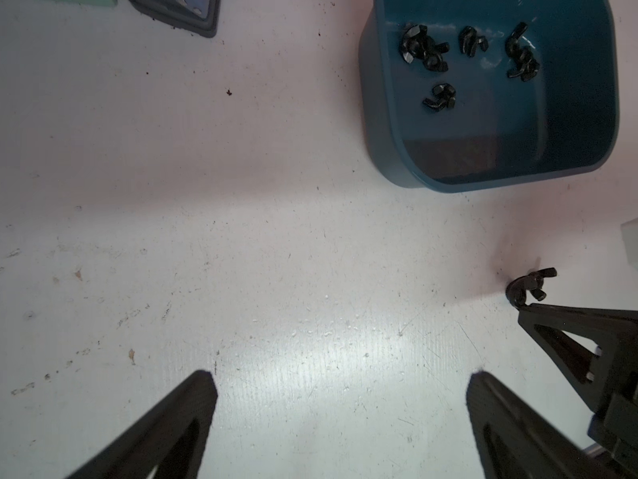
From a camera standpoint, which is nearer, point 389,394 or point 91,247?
point 91,247

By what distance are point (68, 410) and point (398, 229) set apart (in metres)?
0.276

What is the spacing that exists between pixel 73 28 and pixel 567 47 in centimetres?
43.2

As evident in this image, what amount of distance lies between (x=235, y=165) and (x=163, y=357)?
14.4cm

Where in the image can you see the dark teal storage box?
[379, 136]

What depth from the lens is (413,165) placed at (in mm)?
177

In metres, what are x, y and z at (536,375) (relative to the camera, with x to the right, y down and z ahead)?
(0.259, 0.151, 0.299)

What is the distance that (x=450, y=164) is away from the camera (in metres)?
0.258

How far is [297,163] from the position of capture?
22.4cm

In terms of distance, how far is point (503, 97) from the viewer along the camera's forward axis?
27.2cm

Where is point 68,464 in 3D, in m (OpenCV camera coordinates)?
(-0.168, 0.142, 0.196)

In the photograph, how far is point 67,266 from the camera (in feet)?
0.628

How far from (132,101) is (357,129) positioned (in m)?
0.168

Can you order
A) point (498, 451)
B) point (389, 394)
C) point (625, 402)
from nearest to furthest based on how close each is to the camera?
point (498, 451)
point (625, 402)
point (389, 394)

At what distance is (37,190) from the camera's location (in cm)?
18.6

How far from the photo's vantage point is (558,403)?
0.310 meters

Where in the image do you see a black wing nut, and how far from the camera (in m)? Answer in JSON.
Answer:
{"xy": [529, 286], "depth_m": 0.280}

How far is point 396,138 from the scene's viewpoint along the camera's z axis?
17.6cm

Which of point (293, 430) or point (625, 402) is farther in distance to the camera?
point (293, 430)
